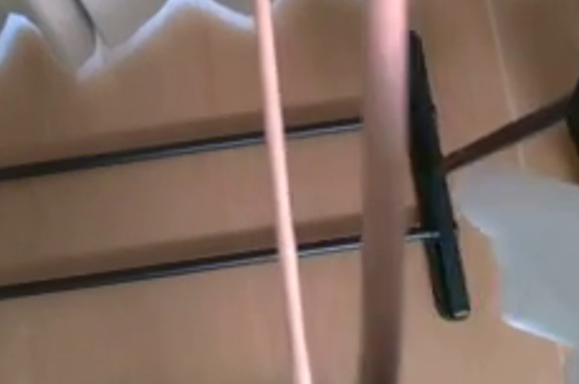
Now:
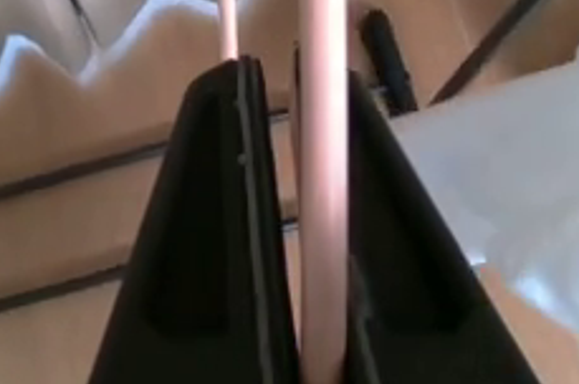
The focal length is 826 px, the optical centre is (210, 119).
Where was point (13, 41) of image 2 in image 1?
[15, 20]
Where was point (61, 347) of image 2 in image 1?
[27, 347]
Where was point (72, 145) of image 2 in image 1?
[63, 136]
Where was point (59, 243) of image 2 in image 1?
[39, 242]
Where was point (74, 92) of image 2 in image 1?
[71, 85]
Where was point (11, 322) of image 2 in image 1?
out of view
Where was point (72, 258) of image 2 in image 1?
[50, 260]
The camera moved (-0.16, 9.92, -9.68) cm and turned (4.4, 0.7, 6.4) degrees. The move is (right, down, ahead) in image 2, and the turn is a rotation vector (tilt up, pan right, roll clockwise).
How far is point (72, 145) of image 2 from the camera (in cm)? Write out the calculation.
In image 1: (63, 136)
Lens distortion: small
Without the rotation = (63, 136) rotated by (-4.4, -0.7, -6.4) degrees = (58, 217)
Disparity in y = 217 - 145 = 72 px
Pixels from centre = 217 - 119 = 98 px
Depth = (focal length * move down - pixels from centre * move ahead) / disparity = (826 * 9.92 - 98 * (-9.68)) / 72 = (8193.92 - (-948.64)) / 72 = 9142.56 / 72 = 127.0 cm
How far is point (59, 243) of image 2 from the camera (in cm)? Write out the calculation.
In image 1: (39, 242)
Lens distortion: small
Without the rotation = (39, 242) rotated by (-4.4, -0.7, -6.4) degrees = (44, 327)
Disparity in y = 327 - 243 = 84 px
Pixels from centre = 327 - 119 = 208 px
Depth = (focal length * move down - pixels from centre * move ahead) / disparity = (826 * 9.92 - 208 * (-9.68)) / 84 = (8193.92 - (-2013.44)) / 84 = 10207.36 / 84 = 121.5 cm
